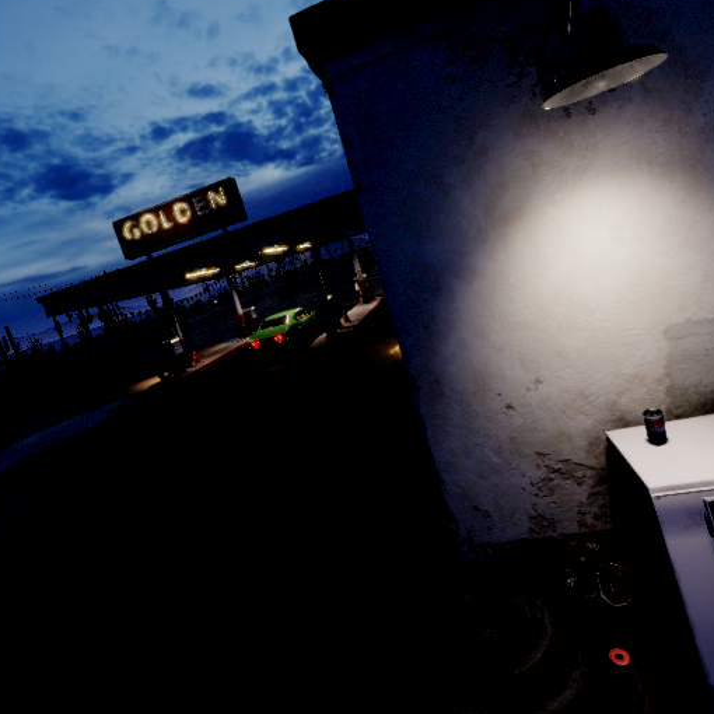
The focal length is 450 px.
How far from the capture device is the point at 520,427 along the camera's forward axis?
285 cm

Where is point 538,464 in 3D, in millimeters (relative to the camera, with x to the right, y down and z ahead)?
(1147, 669, 2891)

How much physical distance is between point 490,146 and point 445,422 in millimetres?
1661

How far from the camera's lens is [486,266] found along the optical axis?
8.60 feet

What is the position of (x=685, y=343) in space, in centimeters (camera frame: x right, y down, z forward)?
(182, -8, 254)

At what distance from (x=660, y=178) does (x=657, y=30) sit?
70cm

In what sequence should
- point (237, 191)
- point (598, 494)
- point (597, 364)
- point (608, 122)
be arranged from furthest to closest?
point (237, 191) → point (598, 494) → point (597, 364) → point (608, 122)

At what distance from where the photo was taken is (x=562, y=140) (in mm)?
2372

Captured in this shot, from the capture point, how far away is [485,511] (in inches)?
120

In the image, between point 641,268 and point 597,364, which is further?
point 597,364

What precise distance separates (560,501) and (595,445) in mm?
434

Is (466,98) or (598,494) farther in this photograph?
(598,494)

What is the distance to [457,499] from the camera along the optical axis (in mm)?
3067

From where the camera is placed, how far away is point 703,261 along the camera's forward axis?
2.41 meters

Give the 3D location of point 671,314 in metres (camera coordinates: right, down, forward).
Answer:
(1.73, -0.24, 2.51)

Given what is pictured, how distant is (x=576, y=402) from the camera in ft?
9.00

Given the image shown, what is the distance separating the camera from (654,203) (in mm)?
2377

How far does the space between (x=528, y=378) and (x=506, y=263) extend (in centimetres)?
71

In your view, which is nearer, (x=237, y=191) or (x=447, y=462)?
(x=447, y=462)

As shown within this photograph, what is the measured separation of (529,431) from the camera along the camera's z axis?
9.33ft

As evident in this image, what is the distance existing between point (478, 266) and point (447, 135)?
756 millimetres

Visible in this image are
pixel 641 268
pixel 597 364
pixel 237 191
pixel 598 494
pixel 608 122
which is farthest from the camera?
pixel 237 191

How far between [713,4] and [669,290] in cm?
136
